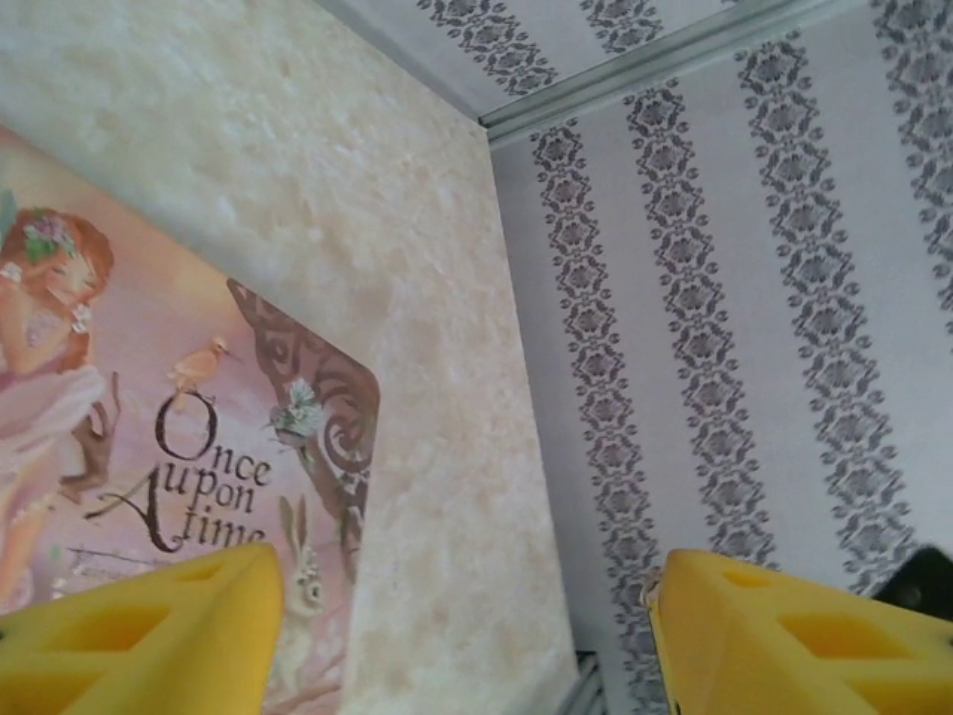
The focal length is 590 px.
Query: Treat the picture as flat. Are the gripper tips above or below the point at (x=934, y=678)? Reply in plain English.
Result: The gripper tips appear above the point at (x=934, y=678) in the picture.
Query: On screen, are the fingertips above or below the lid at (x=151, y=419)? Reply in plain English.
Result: The fingertips appear below the lid at (x=151, y=419) in the picture.
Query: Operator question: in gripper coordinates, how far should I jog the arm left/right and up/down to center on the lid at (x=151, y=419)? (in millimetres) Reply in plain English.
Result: You'd move 118 millimeters left and 41 millimeters down.
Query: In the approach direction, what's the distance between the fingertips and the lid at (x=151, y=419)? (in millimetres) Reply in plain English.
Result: Around 113 millimeters to go.
